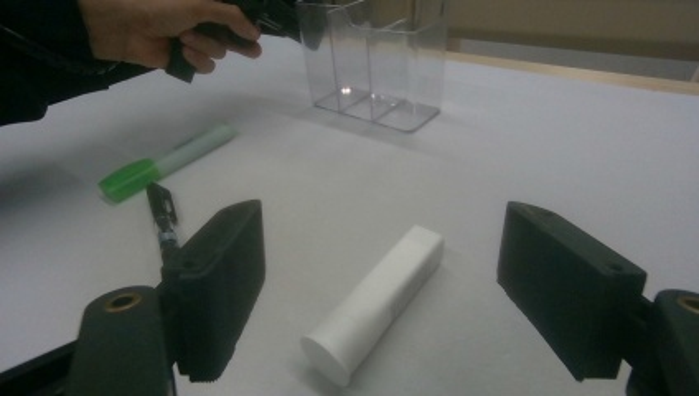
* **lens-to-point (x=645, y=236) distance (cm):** 20.7
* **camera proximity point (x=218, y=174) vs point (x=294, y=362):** point (x=294, y=362)
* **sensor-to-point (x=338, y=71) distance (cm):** 33.7
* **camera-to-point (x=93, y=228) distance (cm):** 25.6
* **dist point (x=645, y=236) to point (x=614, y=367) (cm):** 18.1
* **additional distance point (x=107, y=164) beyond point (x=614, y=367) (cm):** 25.6
